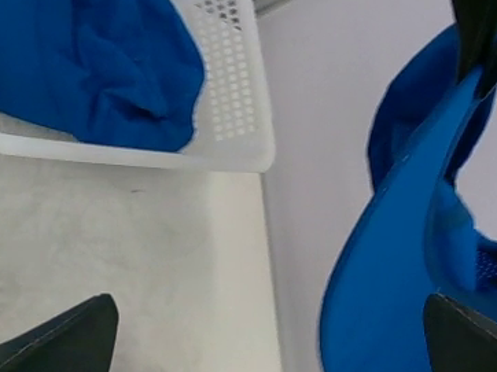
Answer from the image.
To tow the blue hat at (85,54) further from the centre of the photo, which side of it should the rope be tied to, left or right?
Left
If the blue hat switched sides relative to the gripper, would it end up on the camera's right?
Yes
